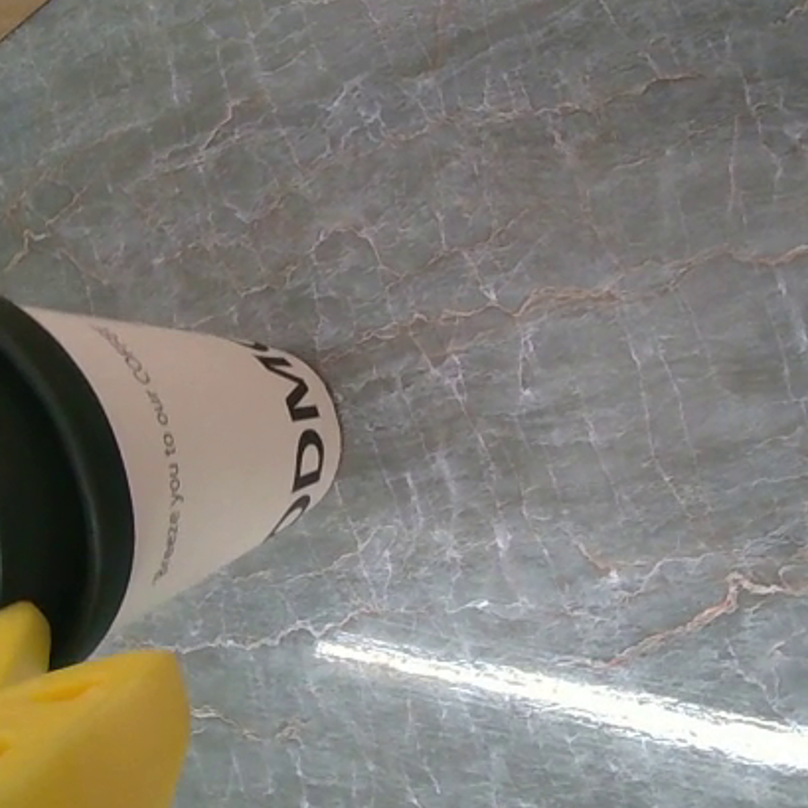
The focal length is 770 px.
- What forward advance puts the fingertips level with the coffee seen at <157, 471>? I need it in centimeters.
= 6.8
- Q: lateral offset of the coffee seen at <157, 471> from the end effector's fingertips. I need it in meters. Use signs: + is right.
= -0.071
